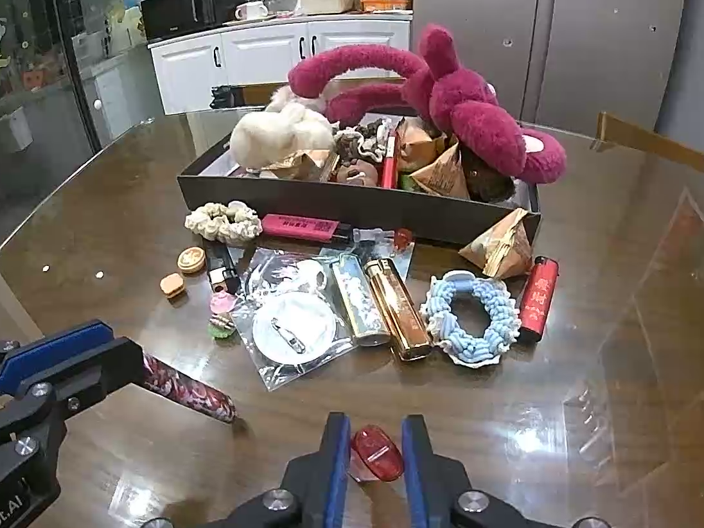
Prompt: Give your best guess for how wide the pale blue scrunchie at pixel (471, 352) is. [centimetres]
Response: Looks like 6.2 cm.

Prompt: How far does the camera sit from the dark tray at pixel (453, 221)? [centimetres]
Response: Estimated at 28.6 cm.

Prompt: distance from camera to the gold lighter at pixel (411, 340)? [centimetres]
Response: Around 22.8 cm.

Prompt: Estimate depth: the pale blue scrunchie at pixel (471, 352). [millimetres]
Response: 226 mm, roughly.

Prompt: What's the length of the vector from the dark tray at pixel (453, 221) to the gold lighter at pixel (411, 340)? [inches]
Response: Approximately 4.3 in.

